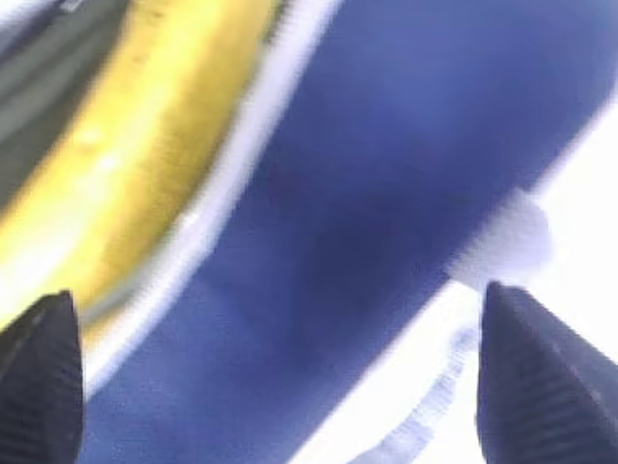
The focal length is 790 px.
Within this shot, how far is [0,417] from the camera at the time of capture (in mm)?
89

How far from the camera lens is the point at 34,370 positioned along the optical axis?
9.9 centimetres

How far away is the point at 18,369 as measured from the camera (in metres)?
0.10

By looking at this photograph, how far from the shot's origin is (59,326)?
0.355ft

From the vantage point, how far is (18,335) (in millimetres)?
102

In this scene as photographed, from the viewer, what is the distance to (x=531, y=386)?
0.330 feet

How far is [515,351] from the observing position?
0.344 feet

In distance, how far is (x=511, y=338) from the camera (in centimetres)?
10.6

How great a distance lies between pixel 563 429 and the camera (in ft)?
0.30
